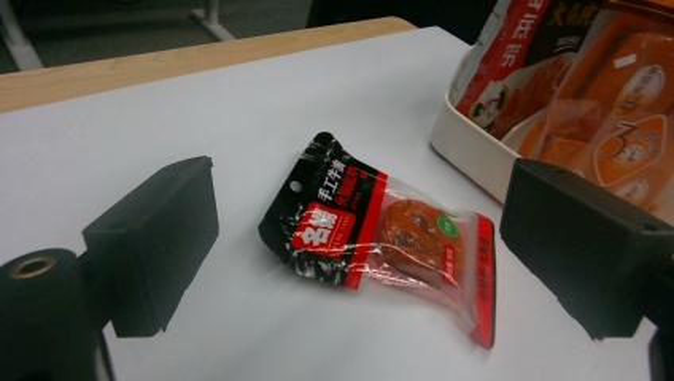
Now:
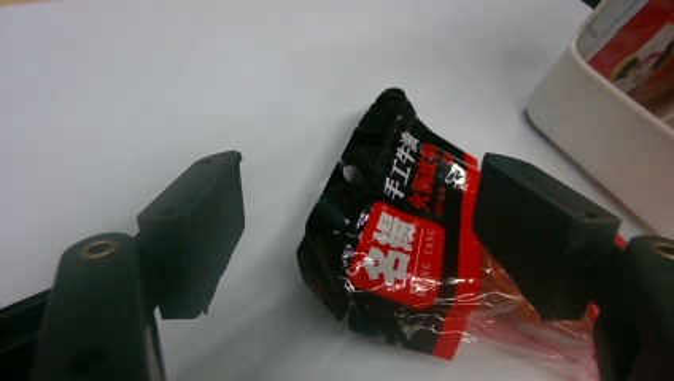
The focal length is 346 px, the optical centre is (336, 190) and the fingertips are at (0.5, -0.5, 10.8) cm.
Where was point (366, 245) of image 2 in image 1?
[303, 226]
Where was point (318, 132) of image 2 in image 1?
[276, 163]
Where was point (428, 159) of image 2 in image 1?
[351, 176]
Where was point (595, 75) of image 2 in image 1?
[459, 115]
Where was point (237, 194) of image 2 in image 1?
[208, 197]
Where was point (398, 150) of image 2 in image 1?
[329, 171]
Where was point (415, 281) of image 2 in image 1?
[332, 243]
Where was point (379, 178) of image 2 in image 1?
[314, 188]
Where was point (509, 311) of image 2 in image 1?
[390, 257]
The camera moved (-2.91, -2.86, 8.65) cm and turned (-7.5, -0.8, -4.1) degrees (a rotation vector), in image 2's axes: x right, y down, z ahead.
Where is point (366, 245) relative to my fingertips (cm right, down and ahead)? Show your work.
In image 1: (303, 226)
Lens distortion: small
With the camera's turn undone = (303, 226) rotated by (7.5, 0.8, 4.1) degrees = (307, 178)
Disparity in y = 178 - 245 = -67 px
Pixels from centre = 178 - 190 = -12 px
Depth = (focal length * move down - pixels from centre * move ahead) / disparity = (346 * (-2.86) - (-12) * 8.65) / (-67) = (-989.56 - (-103.8)) / (-67) = -885.76 / (-67) = 13.2 cm
Right of the camera = (x - centre x) * depth / focal length = (366 - 336) * 13.2 / 346 = 1.1 cm
Down from the camera = (y - centre y) * depth / focal length = (245 - 190) * 13.2 / 346 = 2.1 cm
Offset = (right, down, depth) - fingertips = (1.1, 2.1, 13.2) - (0.5, -0.5, 10.8) = (0.6, 2.6, 2.4) cm
Would the fingertips close on that exact spot? no
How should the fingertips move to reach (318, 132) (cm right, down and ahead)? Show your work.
In image 1: (276, 163)
Lens distortion: small
With the camera's turn undone = (276, 163) rotated by (7.5, 0.8, 4.1) degrees = (284, 113)
Disparity in x = 284 - 318 = -34 px
Pixels from centre = 284 - 336 = -52 px
Depth = (focal length * move right - pixels from centre * move ahead) / disparity = (346 * (-2.91) - (-52) * 8.65) / (-34) = (-1006.86 - (-449.8)) / (-34) = -557.06 / (-34) = 16.4 cm
Right of the camera = (x - centre x) * depth / focal length = (318 - 336) * 16.4 / 346 = -0.9 cm
Down from the camera = (y - centre y) * depth / focal length = (132 - 190) * 16.4 / 346 = -2.7 cm
Offset = (right, down, depth) - fingertips = (-0.9, -2.7, 16.4) - (0.5, -0.5, 10.8) = (-1.4, -2.2, 5.6) cm
Would the fingertips close on that exact spot? no
